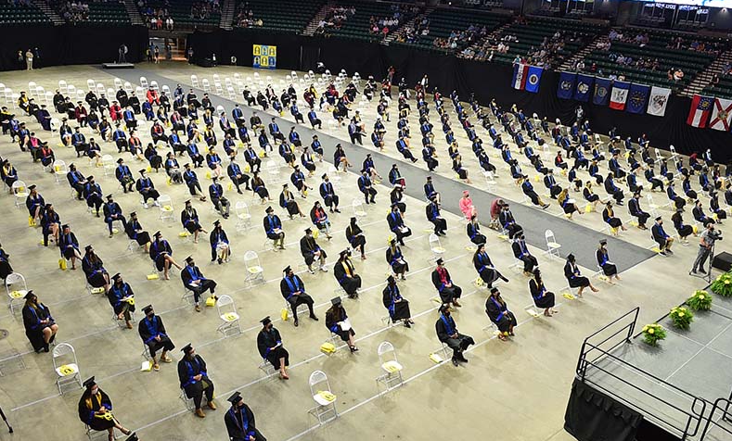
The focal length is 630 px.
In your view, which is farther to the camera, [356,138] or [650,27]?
[650,27]

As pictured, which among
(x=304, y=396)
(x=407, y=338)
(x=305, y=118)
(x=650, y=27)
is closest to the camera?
(x=304, y=396)

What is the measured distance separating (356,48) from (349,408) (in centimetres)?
4209

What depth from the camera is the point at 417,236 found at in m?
20.7

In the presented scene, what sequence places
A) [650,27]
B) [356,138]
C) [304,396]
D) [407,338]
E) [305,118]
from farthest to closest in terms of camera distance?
1. [650,27]
2. [305,118]
3. [356,138]
4. [407,338]
5. [304,396]

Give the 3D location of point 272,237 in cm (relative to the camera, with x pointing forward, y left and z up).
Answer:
(1852, 275, -50)

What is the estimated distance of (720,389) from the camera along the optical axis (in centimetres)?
1093

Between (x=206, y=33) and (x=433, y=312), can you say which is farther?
(x=206, y=33)

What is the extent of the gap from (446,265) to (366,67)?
35028 millimetres

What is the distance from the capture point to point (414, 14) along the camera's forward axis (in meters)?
52.3

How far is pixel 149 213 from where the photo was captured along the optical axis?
21207 millimetres

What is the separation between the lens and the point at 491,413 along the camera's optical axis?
12.2 m

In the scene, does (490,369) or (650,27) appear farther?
(650,27)

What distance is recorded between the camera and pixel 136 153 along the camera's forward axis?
26.2 meters

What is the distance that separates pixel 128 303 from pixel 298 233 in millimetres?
6933

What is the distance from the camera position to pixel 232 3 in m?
55.6

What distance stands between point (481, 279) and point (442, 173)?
11.0 m

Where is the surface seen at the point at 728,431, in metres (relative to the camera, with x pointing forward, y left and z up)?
(9.42, -5.40, -3.14)

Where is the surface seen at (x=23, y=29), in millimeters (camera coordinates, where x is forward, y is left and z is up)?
(42797, 23205, 12985)

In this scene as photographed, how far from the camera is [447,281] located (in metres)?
16.3

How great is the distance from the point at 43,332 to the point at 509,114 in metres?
34.4

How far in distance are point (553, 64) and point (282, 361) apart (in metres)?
33.8

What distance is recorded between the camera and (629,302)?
17226 millimetres
